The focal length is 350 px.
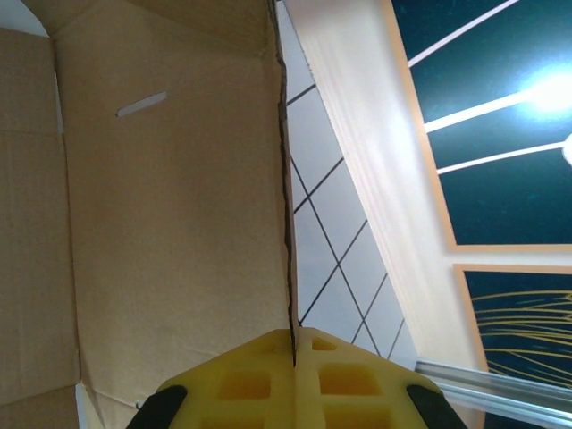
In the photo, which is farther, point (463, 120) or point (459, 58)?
point (463, 120)

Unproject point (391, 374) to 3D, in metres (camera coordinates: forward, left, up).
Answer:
(0.066, -0.020, -0.029)

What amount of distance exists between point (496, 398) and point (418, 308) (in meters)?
0.176

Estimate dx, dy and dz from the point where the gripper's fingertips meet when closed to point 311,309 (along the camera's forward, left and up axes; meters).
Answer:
(0.304, -0.027, -0.068)

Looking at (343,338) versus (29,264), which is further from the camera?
(343,338)

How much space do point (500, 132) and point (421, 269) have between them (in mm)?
223

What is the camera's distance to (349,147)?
0.454 metres

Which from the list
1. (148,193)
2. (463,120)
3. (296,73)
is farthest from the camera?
(296,73)

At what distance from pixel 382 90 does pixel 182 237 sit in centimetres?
31.3

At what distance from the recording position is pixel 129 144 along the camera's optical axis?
0.183 m

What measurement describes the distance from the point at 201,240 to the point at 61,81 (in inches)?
5.52

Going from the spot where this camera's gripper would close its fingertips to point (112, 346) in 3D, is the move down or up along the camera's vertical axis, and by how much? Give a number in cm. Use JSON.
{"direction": "down", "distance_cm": 3.7}

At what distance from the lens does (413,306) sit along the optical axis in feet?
1.832

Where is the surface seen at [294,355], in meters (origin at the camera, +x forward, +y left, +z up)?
(0.074, -0.002, -0.029)

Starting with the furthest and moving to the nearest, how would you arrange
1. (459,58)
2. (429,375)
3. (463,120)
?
(429,375), (463,120), (459,58)

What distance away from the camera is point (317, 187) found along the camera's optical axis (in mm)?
418

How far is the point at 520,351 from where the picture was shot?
0.499 m

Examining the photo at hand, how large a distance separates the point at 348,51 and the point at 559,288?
372mm

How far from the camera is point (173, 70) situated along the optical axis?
164 millimetres

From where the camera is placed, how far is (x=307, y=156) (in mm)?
408

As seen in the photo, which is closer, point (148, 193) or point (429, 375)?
point (148, 193)

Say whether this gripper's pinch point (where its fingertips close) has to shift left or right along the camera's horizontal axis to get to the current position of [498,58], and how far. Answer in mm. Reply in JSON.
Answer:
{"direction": "right", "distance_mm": 193}

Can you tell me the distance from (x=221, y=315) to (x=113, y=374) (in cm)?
9.2

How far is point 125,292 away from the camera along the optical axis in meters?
0.188

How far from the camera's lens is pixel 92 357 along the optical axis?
0.669 ft

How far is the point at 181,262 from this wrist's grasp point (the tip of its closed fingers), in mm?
91

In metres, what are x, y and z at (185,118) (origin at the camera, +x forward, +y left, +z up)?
(0.162, 0.046, 0.046)
